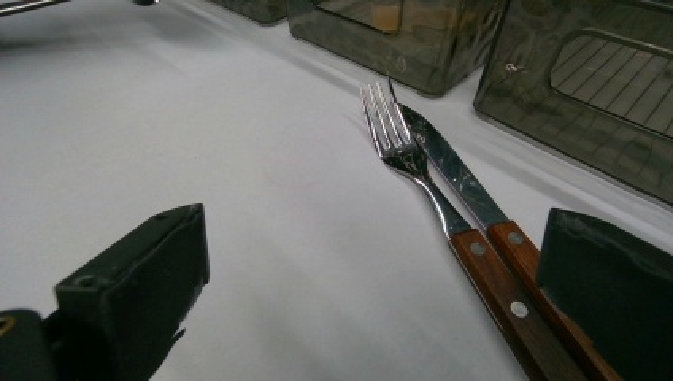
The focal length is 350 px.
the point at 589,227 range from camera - 7.2 cm
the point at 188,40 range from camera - 29.4 cm
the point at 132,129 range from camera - 21.5 cm
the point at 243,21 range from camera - 31.4 cm
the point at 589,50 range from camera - 25.4 cm
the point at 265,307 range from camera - 13.6 cm
